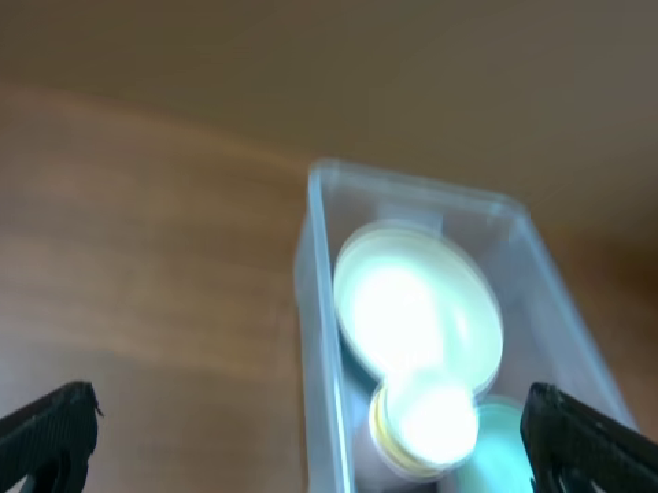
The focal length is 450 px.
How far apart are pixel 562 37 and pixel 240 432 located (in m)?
0.566

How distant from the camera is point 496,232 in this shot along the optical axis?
21.14 inches

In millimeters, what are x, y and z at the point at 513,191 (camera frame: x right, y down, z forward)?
(297, -90, 728)

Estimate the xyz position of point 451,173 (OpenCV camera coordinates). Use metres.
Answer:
(0.188, -0.113, 0.693)

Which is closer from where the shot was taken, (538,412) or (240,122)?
(538,412)

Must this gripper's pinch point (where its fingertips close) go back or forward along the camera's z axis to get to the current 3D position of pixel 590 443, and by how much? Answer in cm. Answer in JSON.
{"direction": "back", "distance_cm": 2.1}

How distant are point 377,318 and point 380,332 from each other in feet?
0.051

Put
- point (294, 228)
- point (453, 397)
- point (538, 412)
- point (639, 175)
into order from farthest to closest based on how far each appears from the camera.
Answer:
1. point (639, 175)
2. point (294, 228)
3. point (453, 397)
4. point (538, 412)

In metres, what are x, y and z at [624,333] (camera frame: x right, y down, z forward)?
(0.444, 0.131, 0.678)

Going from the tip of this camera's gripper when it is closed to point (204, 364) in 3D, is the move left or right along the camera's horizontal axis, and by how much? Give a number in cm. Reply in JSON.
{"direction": "left", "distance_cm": 12.3}

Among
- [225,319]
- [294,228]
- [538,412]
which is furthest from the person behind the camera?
[294,228]

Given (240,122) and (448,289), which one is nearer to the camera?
(448,289)

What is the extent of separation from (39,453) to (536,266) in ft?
1.705

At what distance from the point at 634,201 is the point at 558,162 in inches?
6.32

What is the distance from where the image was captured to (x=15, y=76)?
570 mm

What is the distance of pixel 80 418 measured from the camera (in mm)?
88

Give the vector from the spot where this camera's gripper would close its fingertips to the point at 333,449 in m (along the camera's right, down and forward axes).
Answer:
(0.007, 0.108, 0.215)

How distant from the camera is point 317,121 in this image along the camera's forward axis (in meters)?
0.631

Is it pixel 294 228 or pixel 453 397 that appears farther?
pixel 294 228

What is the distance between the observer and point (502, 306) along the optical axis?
55.0 cm

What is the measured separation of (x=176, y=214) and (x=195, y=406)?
251mm

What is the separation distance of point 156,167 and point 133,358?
28.3 cm

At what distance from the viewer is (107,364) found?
16.50 inches

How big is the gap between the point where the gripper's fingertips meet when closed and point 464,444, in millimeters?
287

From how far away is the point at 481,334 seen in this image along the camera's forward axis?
515 millimetres

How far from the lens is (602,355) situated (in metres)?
0.632

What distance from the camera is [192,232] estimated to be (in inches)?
21.78
